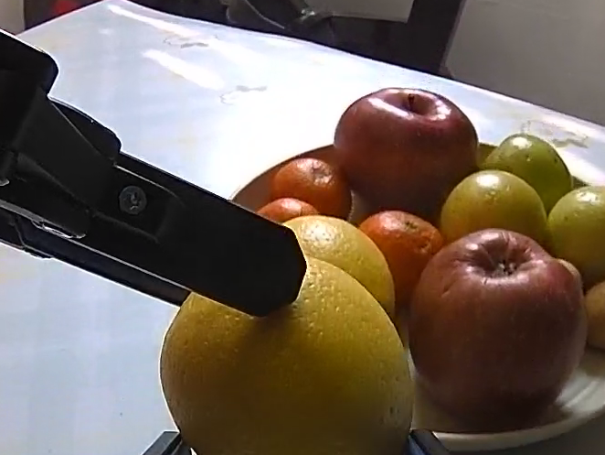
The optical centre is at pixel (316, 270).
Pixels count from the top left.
Along the camera axes (x right, y down, z forward), how far is the red apple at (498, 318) from the camera in each direction? Give signed values in inches. (2.5, 0.4, 8.2)
Measured from the camera, what are the coordinates of the lemon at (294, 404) along x right, y down, z forward? Please use inches. (0.0, 0.9, 4.8)
